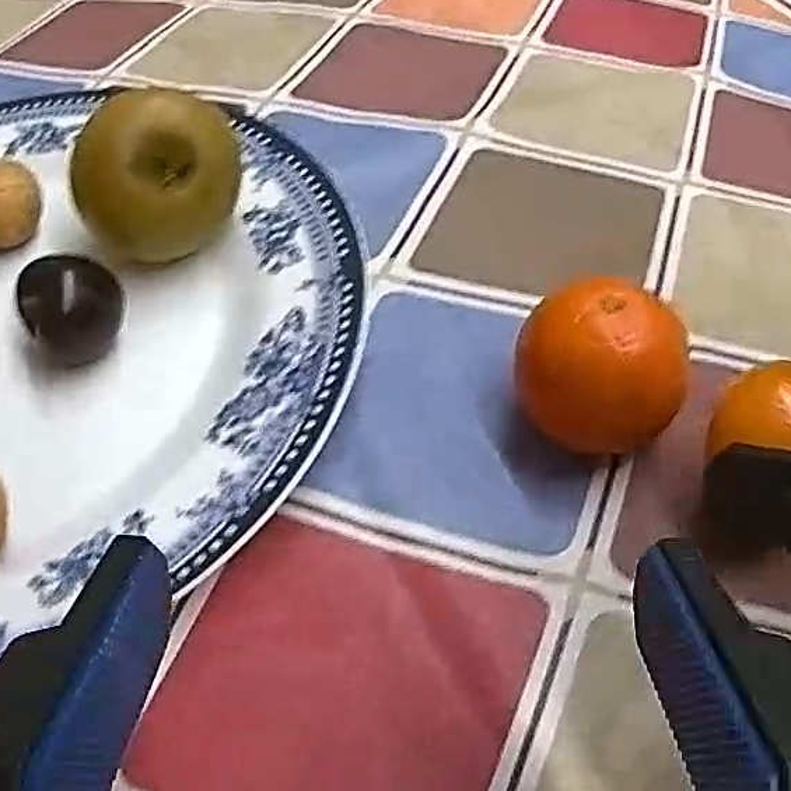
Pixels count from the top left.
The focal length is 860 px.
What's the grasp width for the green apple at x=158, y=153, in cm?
About 4.5 cm across.
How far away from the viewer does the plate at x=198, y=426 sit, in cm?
About 19.2 cm from the camera.
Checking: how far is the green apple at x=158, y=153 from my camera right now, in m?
Somewhere near 0.213 m.
